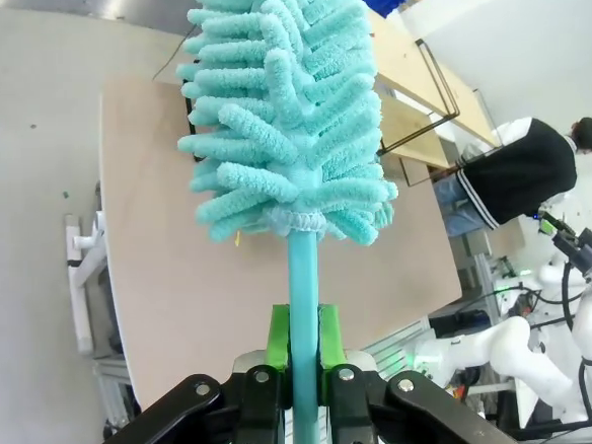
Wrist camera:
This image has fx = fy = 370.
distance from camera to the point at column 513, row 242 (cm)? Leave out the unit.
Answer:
247.4
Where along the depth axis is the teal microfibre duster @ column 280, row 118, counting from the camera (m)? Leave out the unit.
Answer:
0.113
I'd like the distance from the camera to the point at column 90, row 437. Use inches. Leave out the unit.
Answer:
40.4
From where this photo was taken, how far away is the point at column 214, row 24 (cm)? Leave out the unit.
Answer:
11.8
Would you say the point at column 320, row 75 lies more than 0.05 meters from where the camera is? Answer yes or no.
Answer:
Yes
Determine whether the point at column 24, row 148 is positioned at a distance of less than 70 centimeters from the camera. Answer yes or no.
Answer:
No
